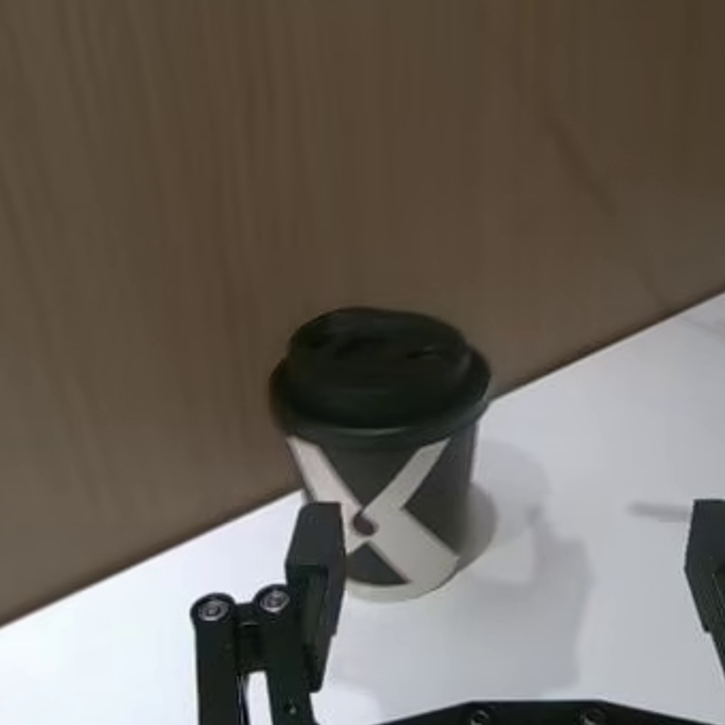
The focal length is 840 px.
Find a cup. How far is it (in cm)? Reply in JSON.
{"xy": [384, 459], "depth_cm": 32.2}
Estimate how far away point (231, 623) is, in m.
0.151
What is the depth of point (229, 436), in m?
0.386
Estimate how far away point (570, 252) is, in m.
0.487
